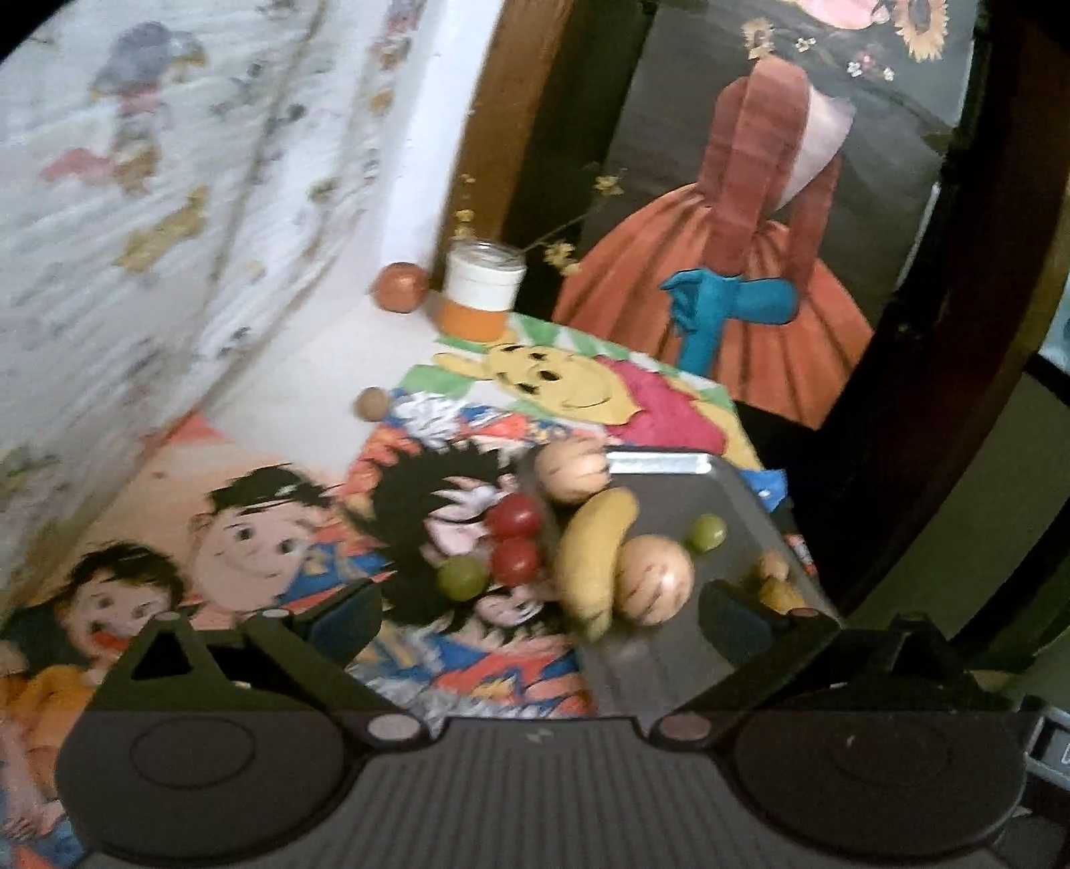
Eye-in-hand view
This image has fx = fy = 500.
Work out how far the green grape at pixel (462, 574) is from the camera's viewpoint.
10.2 inches.
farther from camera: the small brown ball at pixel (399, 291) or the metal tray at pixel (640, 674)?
The small brown ball.
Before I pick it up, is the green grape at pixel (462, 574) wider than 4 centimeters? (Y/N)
N.
